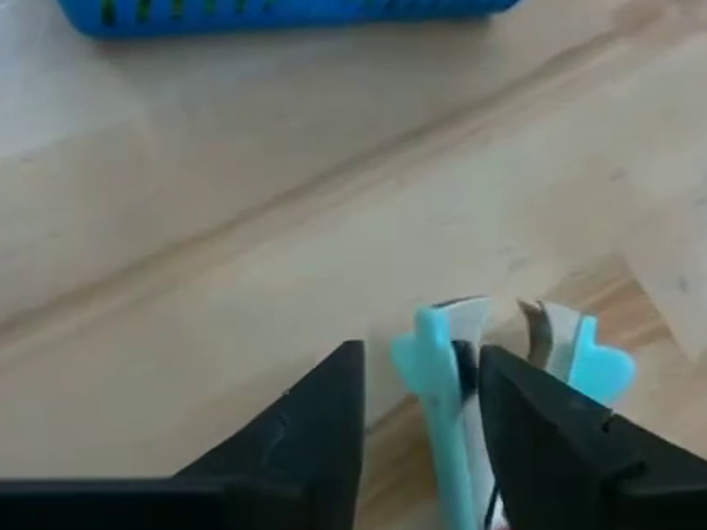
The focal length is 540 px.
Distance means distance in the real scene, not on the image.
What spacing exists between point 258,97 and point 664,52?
0.168 meters

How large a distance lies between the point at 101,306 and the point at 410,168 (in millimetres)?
89

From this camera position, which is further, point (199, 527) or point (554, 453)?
point (554, 453)

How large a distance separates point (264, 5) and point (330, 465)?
114mm

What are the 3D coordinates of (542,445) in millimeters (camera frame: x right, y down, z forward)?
(26, 25, 74)

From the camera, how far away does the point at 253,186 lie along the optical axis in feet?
0.461

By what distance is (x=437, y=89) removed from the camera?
0.553 feet

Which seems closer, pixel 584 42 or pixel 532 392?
pixel 532 392

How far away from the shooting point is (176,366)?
0.121m

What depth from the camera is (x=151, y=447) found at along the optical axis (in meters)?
0.115

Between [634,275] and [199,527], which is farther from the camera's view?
[634,275]

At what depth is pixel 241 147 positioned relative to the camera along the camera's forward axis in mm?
143

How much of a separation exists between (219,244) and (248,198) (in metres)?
0.015

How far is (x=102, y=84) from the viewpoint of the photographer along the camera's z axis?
0.135 meters

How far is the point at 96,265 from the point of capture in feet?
0.401

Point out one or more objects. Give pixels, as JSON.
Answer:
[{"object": "small light-blue plastic staple remover", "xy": [457, 405]}]

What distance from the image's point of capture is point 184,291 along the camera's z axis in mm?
127

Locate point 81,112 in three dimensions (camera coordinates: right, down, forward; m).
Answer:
(-0.065, -0.036, 0.131)
